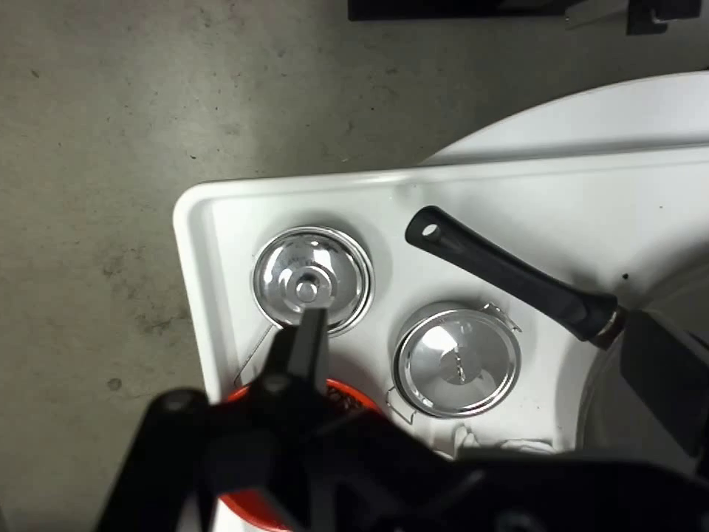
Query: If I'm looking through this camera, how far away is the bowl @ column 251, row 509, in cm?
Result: 48.2 cm.
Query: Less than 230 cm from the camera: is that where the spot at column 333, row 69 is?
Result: Yes.
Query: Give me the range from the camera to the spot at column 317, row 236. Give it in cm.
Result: 42.2 cm.
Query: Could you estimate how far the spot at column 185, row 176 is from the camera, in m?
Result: 1.215 m.
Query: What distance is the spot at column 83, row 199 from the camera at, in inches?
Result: 49.0 in.
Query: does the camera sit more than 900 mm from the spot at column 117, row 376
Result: Yes.
